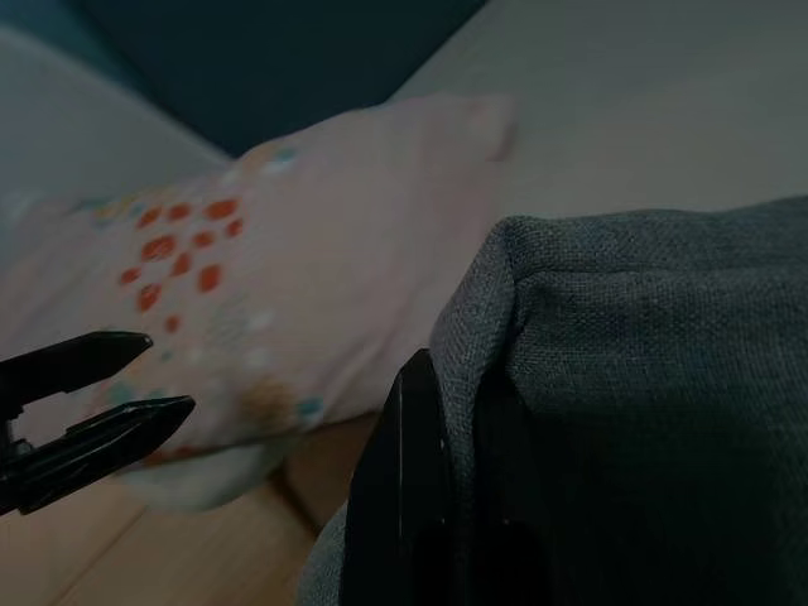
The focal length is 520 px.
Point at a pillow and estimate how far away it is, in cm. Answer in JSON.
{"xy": [284, 277], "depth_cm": 47.2}
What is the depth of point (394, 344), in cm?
47.2
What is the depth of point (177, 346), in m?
0.482
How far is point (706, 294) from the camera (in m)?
0.083
